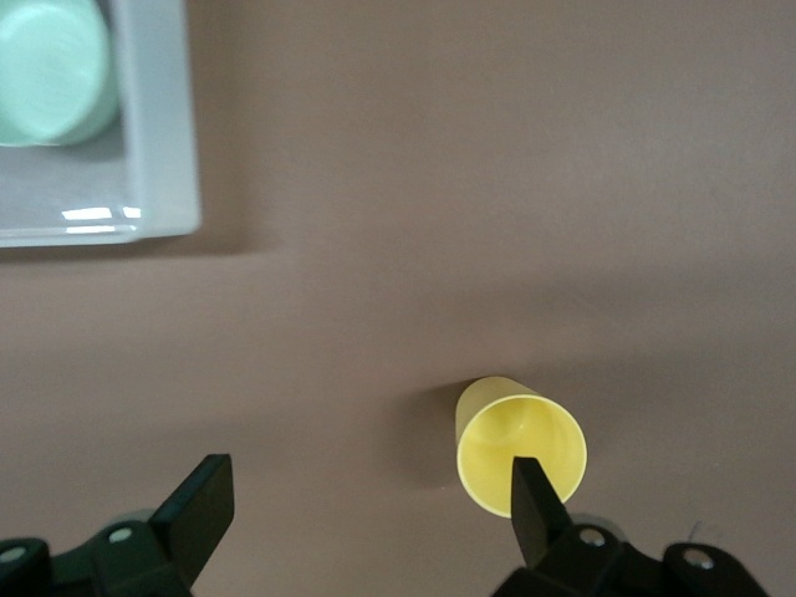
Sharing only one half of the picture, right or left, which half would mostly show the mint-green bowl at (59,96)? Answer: Left
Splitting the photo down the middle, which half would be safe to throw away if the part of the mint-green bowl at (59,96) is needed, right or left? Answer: Right
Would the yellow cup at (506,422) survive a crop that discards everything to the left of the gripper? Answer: Yes
